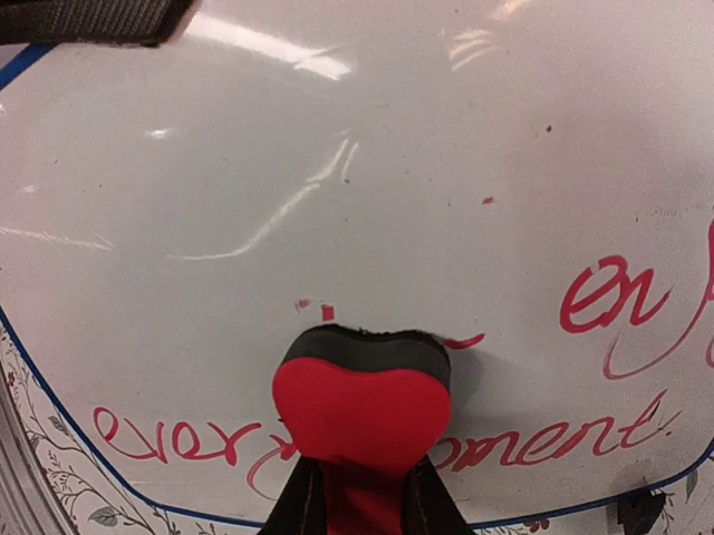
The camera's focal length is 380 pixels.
I'd like the distance from the camera to the spot at pixel 144,174. Measure in m. Just the number. -> 0.075
Could you estimate how far the spot at pixel 645,368 is from the camera? Measure in m. Just the number. -> 0.088
How far off is the spot at pixel 68,240 from whoever took this picture? Measure in m. Just the number. -> 0.086
